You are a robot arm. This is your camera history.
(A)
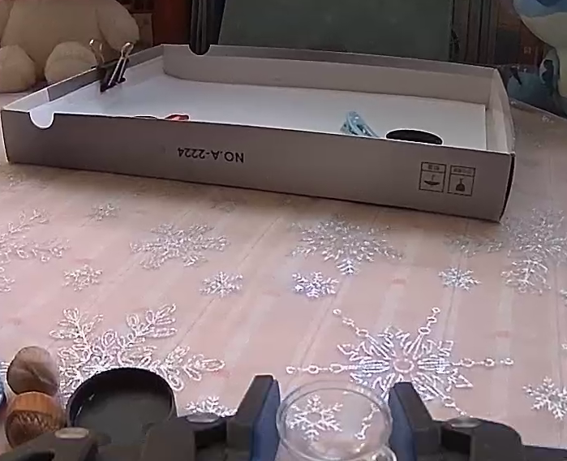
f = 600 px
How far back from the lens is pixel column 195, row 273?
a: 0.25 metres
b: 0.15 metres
a
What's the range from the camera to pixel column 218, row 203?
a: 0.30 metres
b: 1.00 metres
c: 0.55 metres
a
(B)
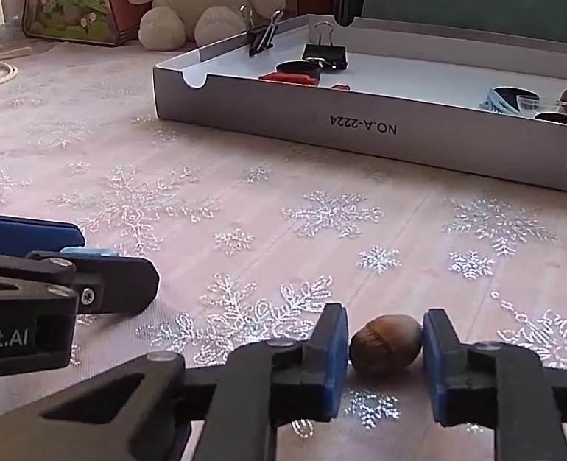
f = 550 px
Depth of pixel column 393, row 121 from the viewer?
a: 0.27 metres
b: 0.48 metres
a
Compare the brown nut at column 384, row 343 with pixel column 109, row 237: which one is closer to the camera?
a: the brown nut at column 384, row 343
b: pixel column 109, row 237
a
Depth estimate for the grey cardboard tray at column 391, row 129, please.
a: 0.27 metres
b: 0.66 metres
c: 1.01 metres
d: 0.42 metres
a
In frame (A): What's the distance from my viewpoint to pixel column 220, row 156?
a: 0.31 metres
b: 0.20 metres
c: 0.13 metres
a
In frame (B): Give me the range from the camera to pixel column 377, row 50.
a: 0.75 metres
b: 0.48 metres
b
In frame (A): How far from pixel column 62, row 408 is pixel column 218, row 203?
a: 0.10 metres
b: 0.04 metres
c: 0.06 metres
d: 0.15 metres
d
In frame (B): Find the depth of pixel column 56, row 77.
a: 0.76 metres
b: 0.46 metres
b
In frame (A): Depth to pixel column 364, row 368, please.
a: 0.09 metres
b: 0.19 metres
b
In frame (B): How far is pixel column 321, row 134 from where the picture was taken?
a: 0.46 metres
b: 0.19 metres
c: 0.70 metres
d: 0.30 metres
d
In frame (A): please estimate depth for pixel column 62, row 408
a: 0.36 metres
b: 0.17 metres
b
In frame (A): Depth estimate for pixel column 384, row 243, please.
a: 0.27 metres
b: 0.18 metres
a
